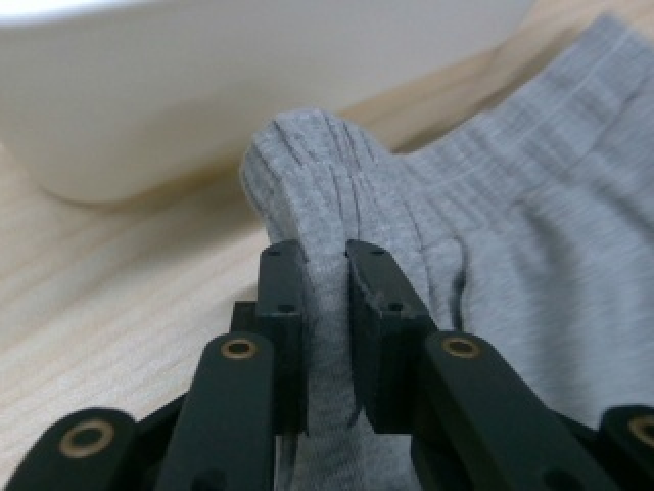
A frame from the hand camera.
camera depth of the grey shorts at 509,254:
7.7 inches
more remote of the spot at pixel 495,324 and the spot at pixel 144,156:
The spot at pixel 495,324
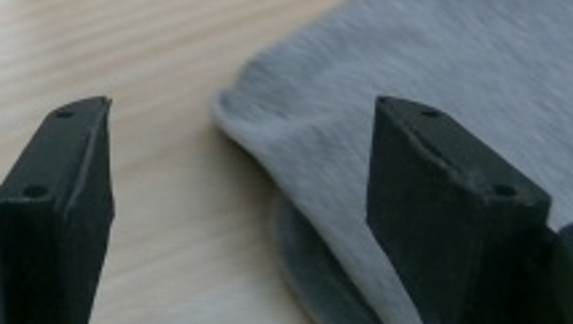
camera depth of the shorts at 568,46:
7.0 inches
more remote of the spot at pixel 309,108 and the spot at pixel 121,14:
The spot at pixel 121,14
